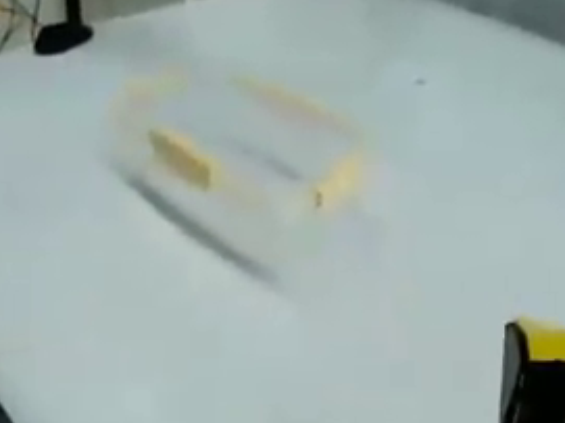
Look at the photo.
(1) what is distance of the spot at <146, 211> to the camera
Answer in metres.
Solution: around 0.333 metres
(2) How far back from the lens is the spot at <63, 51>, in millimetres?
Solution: around 557 millimetres
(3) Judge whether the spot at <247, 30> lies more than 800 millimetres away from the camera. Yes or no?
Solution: no
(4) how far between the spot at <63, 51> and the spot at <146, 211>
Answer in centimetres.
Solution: around 38.6 centimetres
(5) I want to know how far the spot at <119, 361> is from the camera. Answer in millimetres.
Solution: around 236 millimetres
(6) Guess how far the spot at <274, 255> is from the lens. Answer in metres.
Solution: around 0.314 metres
